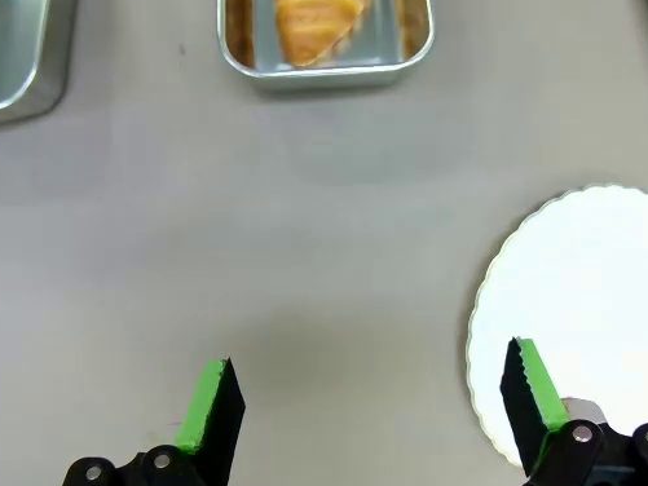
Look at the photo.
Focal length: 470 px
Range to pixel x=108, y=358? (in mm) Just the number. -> 312
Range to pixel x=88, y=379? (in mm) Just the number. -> 313
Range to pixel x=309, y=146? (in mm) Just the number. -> 309
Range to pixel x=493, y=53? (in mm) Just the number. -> 307
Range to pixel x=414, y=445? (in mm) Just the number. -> 310
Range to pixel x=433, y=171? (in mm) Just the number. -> 308
